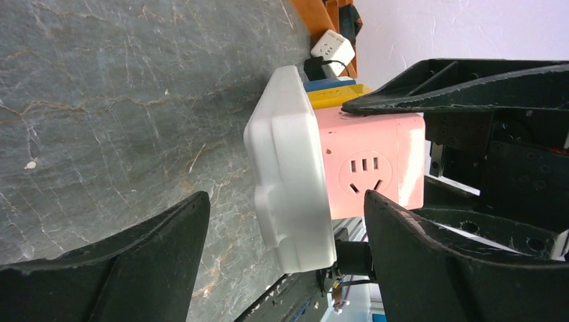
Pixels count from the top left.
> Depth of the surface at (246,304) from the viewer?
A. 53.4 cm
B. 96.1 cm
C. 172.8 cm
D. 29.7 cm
D
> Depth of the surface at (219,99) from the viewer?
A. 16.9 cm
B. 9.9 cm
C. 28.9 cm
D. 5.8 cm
C
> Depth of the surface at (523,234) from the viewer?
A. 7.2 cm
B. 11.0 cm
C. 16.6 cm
C
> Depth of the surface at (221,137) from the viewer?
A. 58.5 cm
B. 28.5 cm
B
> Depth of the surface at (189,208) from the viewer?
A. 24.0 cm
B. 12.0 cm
B
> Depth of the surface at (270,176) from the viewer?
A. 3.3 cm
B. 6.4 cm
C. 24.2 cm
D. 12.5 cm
D
